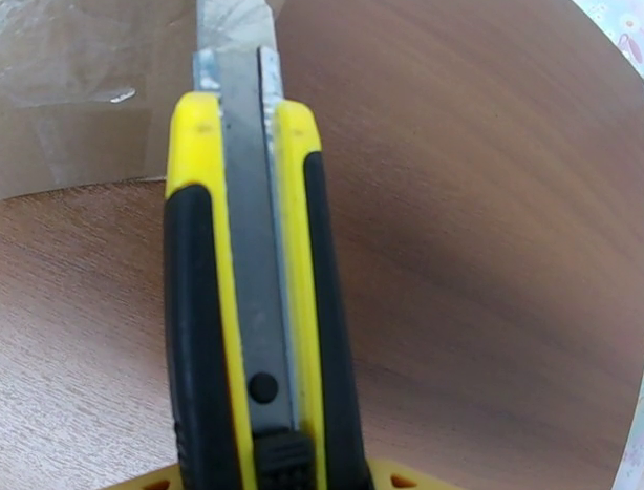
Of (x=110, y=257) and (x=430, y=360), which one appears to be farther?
(x=430, y=360)

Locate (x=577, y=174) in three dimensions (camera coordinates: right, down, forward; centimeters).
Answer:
(25.0, -6.8, 36.8)

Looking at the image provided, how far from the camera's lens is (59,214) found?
0.209m

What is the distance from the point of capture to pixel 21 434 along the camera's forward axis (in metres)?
0.181

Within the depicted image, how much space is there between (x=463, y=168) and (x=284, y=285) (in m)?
0.268

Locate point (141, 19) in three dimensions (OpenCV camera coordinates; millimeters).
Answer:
(-45, -58, 95)

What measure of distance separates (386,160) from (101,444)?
24.5 centimetres

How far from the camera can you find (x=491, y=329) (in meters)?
0.296

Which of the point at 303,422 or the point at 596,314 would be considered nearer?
the point at 303,422

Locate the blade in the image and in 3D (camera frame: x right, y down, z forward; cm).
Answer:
(233, 16), at (-1.8, -4.9, 8.4)

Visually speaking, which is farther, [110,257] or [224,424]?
[110,257]

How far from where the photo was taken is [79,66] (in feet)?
0.350

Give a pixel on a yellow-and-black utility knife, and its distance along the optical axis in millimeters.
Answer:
[250, 321], 71 millimeters

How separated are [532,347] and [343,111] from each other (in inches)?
8.93

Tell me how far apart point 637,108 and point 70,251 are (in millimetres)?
670

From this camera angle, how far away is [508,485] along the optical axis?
286 millimetres

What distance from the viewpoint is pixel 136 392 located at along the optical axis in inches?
8.25

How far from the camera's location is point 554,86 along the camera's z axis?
15.00 inches

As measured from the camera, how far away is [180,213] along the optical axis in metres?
0.065
